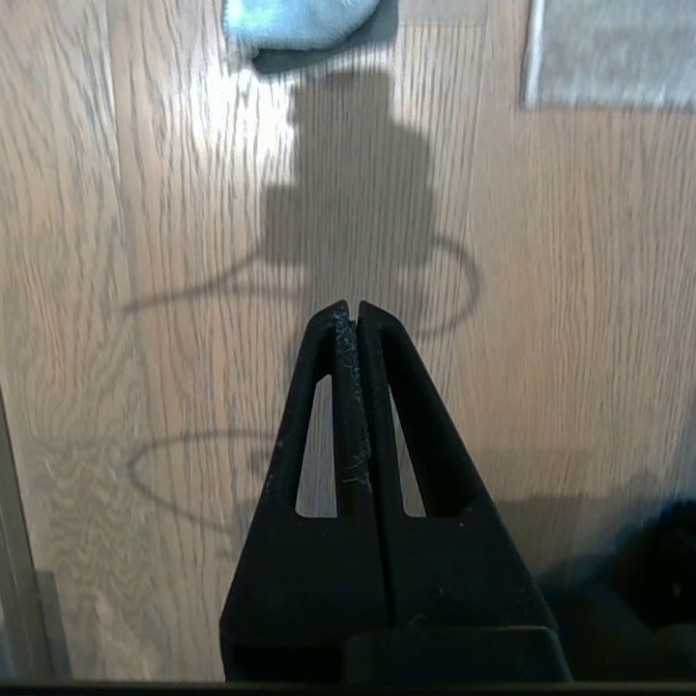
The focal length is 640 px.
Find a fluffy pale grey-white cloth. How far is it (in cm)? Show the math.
Pixel: (304, 30)
Edge pixels: (223, 25), (360, 25)
Span in pixels = 360 - 223 = 137 px
Real span ~ 8.0 cm
Distance = focal length * real span / span in pixels = 640 * 8.0 / 137 = 37.4 cm
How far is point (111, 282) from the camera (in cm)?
48.6
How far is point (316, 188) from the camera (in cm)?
45.8
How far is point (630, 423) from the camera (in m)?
0.525
